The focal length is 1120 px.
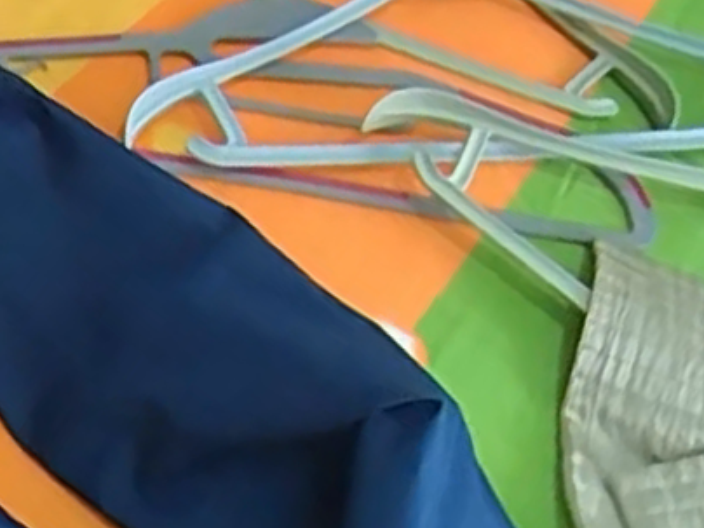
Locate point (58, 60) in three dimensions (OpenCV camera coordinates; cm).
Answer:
(-16.2, -11.3, 60.1)

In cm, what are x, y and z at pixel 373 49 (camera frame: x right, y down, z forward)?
(1.2, -12.2, 63.9)

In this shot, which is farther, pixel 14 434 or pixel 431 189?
pixel 431 189

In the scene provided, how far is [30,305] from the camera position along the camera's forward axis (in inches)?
20.31

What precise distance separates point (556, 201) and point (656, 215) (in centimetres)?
5.1

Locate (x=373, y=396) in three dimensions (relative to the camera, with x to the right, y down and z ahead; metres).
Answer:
(0.008, 0.050, 0.433)

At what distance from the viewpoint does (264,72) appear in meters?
0.626

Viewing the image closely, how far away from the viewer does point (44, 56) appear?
60.1 centimetres

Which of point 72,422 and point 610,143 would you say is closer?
point 72,422

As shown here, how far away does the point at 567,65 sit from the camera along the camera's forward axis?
27.39 inches

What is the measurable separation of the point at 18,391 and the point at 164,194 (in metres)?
0.122

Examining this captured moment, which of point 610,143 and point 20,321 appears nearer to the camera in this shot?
point 20,321

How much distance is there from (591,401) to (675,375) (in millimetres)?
39

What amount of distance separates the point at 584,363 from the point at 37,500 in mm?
260

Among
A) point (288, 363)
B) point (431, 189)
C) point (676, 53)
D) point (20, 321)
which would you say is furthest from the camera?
point (676, 53)

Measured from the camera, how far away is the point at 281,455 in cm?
44.7

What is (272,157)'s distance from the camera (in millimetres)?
590

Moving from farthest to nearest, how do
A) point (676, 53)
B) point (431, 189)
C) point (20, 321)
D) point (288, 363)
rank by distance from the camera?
point (676, 53)
point (431, 189)
point (20, 321)
point (288, 363)

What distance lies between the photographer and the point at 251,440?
45.3cm

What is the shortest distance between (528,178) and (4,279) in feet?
0.933

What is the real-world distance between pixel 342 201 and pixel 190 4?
0.164 meters

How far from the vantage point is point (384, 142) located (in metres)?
0.602

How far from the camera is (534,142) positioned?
24.07 inches
